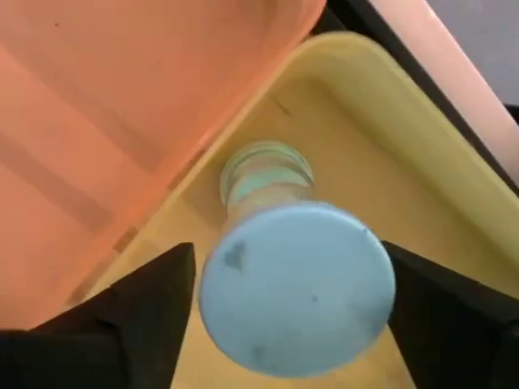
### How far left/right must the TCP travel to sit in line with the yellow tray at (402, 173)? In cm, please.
right: 6.2 cm

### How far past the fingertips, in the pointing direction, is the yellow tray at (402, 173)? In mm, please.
71 mm

